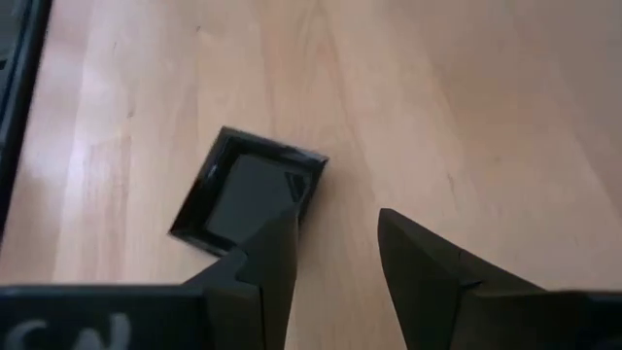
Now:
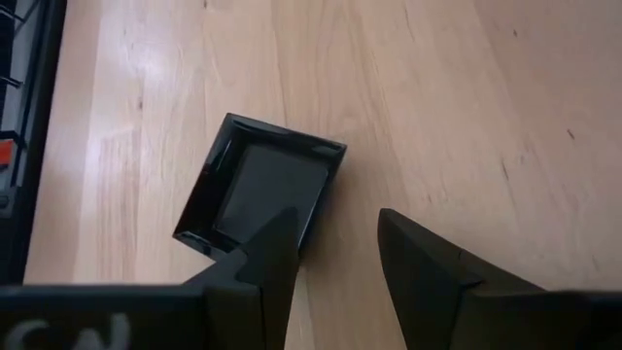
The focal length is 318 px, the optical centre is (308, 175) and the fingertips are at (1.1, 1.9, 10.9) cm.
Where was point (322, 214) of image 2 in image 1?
[306, 216]
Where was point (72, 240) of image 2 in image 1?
[52, 241]
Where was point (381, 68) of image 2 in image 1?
[355, 97]
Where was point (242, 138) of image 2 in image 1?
[233, 149]
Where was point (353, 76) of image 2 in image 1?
[332, 101]
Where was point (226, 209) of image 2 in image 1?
[217, 211]
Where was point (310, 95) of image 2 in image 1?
[295, 115]
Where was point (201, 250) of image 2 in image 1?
[194, 248]
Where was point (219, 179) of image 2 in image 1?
[212, 184]
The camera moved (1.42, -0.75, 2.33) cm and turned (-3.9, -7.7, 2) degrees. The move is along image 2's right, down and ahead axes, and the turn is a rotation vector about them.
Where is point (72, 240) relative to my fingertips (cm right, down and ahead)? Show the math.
Match in image 1: (52, 241)
Lens distortion: small
With the camera's turn undone = (52, 241) rotated by (3.9, 7.7, -2) degrees = (120, 221)
Shift in x = 120 - 72 = 48 px
Pixels from centre = 120 - 308 = -188 px
Depth = (focal length · move right - pixels from centre · move ahead) / shift = (318 · 1.42 - (-188) · 2.33) / 48 = (451.56 - (-438.04)) / 48 = 889.6 / 48 = 18.5 cm
Right of the camera ≈ -13.9 cm
Down from the camera ≈ 3.8 cm
Offset = (right, down, depth) - fingertips = (-13.9, 3.8, 18.5) - (1.1, 1.9, 10.9) = (-15.0, 1.9, 7.6) cm
Would closing now pinch that exact spot? no
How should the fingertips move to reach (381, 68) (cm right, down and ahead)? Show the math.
Match in image 1: (355, 97)
Lens distortion: small
With the camera's turn undone = (355, 97) rotated by (3.9, 7.7, -2) degrees = (398, 68)
Shift in x = 398 - 381 = 17 px
Pixels from centre = 398 - 308 = 90 px
Depth = (focal length · move right - pixels from centre · move ahead) / shift = (318 · 1.42 - 90 · 2.33) / 17 = (451.56 - 209.7) / 17 = 241.86 / 17 = 14.2 cm
Right of the camera = (x - centre x) · depth / focal length = (381 - 308) · 14.2 / 318 = 3.3 cm
Down from the camera = (y - centre y) · depth / focal length = (68 - 175) · 14.2 / 318 = -4.8 cm
Offset = (right, down, depth) - fingertips = (3.3, -4.8, 14.2) - (1.1, 1.9, 10.9) = (2.2, -6.7, 3.3) cm
Would closing now pinch that exact spot? no
